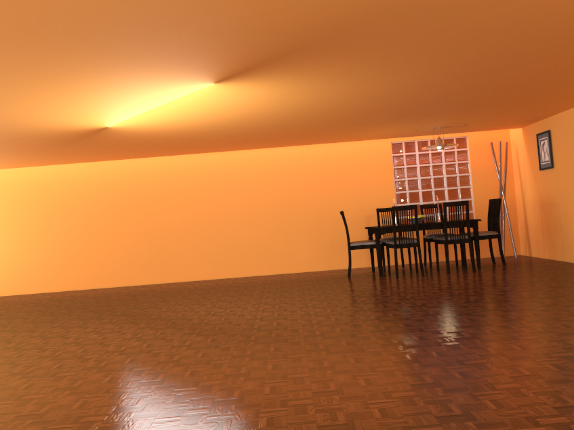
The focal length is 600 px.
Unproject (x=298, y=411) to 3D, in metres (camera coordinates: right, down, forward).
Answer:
(0.04, 0.76, 2.34)

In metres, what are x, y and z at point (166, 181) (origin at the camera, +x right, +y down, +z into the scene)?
(-1.68, -0.47, 8.37)

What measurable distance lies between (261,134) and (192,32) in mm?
3678

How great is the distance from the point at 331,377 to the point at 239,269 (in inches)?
222

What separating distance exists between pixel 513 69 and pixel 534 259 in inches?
155

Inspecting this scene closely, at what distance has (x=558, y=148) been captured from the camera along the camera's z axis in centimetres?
697

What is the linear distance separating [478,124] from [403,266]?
6.67 feet

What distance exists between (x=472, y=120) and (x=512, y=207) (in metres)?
2.03

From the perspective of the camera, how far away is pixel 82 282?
27.4ft

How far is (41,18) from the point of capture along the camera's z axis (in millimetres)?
2631

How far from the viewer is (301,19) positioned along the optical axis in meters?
2.92

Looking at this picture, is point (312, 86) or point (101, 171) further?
point (101, 171)

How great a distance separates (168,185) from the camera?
27.5 ft

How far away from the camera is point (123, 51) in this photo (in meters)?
3.21

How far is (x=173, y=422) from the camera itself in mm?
2331

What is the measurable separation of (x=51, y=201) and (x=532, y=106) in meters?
6.29

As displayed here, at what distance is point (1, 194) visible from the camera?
837 cm

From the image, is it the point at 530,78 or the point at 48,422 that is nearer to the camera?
the point at 48,422

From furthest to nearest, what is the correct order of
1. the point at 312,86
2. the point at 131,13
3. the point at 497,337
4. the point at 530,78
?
the point at 530,78, the point at 312,86, the point at 497,337, the point at 131,13

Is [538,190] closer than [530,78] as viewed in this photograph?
No

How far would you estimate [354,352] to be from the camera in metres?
3.26

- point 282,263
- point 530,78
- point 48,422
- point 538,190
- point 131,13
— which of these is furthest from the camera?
point 282,263

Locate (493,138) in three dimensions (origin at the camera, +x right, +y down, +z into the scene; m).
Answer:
(2.89, -1.07, 8.39)
